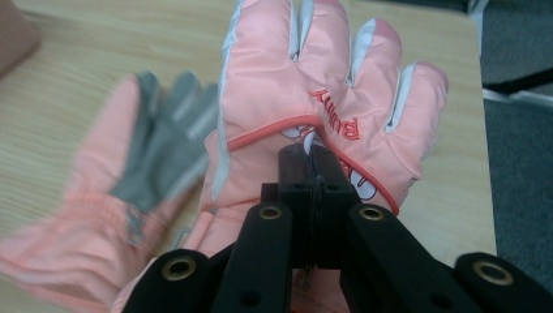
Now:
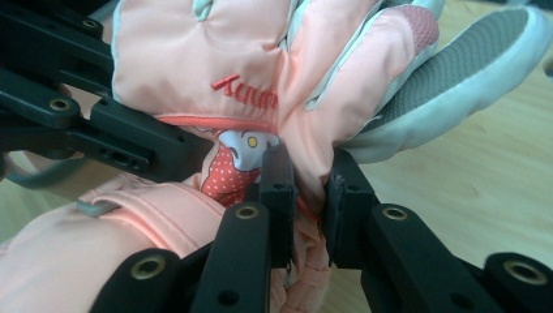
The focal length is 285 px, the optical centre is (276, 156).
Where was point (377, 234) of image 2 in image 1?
on the gripper
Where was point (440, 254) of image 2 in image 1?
on the gripper
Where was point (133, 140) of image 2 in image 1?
moved
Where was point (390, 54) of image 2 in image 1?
moved
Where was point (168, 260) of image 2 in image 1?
on the gripper
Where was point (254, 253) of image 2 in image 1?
on the gripper
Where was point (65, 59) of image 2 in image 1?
out of view
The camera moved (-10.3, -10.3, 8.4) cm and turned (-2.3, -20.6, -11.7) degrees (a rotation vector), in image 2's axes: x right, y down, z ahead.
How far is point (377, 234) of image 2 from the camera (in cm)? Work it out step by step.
Match in image 1: it moves with the camera, so can't triangulate
Estimated depth ≈ 6.5 cm
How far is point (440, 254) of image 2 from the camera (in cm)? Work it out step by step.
Match in image 1: it moves with the camera, so can't triangulate
Estimated depth ≈ 5.4 cm
